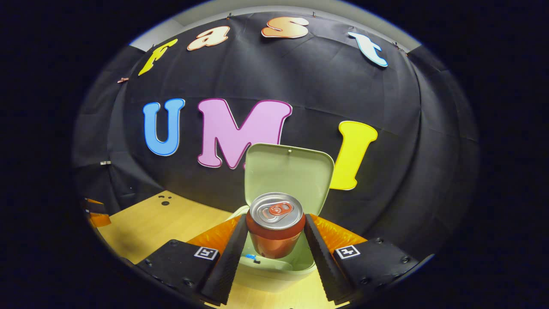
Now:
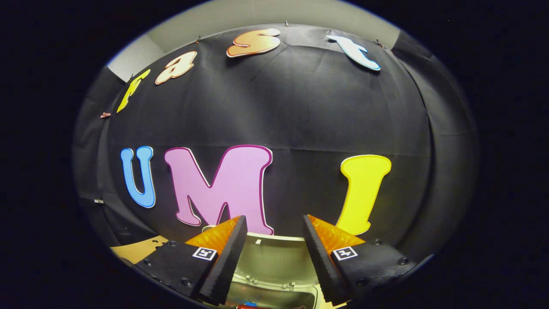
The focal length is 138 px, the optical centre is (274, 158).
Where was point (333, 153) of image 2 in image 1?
[335, 116]
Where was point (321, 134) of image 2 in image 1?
[328, 101]
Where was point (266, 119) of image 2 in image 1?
[291, 85]
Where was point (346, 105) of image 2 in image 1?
[350, 86]
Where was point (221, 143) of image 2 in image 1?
[253, 97]
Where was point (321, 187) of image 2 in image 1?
[323, 138]
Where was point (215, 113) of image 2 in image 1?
[251, 75]
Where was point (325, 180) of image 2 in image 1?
[326, 134]
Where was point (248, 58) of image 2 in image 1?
[280, 39]
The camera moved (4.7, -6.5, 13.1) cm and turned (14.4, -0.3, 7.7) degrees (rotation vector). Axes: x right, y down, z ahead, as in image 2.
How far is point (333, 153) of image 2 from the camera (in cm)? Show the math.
Same point in image 1: (335, 116)
Lens distortion: too large to triangulate
Depth ≈ 30.3 cm
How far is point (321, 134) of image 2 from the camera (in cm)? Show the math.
Same point in image 1: (328, 101)
Lens distortion: too large to triangulate
Depth ≈ 30.5 cm
